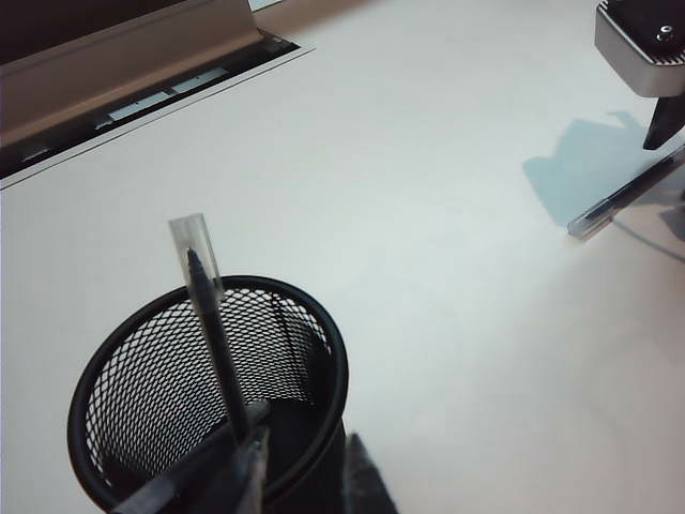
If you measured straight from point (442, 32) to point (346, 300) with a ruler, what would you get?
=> 39.9 centimeters
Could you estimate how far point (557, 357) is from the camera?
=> 26.4 centimeters
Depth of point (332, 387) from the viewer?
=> 15.9 centimeters
